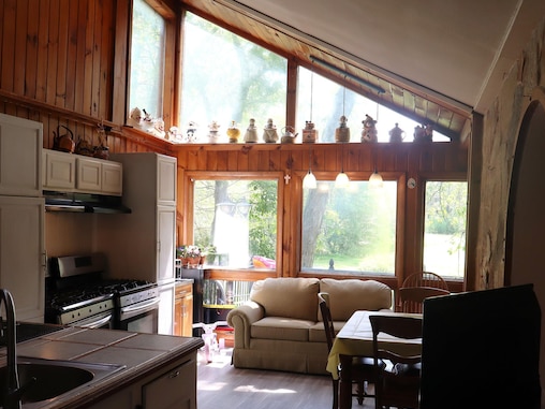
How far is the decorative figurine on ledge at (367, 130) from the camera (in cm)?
593.8
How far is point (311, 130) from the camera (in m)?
6.12
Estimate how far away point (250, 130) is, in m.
6.24
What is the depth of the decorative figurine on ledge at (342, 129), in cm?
601.2
